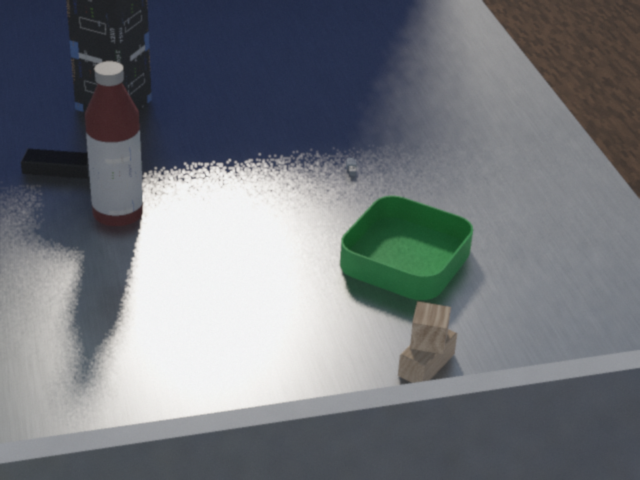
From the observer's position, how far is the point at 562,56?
3.15 meters

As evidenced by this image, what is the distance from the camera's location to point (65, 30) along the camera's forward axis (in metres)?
1.83

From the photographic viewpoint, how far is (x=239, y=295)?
1357 millimetres

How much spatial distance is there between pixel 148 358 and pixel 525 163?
57.4cm

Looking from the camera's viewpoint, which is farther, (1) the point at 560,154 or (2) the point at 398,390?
(1) the point at 560,154

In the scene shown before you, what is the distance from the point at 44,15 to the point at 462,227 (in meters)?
0.77

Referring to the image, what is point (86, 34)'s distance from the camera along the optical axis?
1576mm

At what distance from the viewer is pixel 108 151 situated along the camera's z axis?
1391 millimetres

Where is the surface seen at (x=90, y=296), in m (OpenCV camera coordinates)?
(-0.242, 0.060, 1.346)

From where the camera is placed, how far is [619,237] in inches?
57.91

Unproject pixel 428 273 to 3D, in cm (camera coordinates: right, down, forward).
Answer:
(11.9, 3.7, 139.6)

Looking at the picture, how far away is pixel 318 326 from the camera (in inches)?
52.02

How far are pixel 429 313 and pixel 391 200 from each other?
0.820 ft

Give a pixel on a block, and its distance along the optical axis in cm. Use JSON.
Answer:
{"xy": [430, 327], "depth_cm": 123.3}

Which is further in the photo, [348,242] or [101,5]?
[101,5]

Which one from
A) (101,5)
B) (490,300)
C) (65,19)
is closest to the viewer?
(490,300)

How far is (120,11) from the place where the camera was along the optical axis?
5.066 ft

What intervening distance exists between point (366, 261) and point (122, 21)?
17.72 inches
